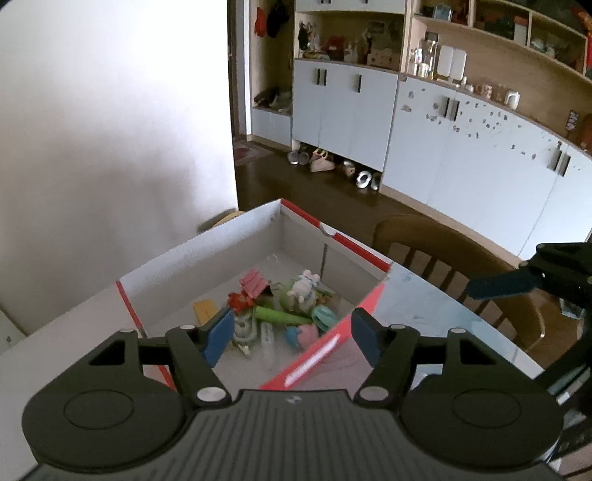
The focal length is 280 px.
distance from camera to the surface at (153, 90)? 0.782 metres
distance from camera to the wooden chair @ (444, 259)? 0.523 metres
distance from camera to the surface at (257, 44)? 2.199 metres
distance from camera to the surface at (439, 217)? 1.790 metres
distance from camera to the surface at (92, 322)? 0.346 metres
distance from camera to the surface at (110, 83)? 0.645 metres
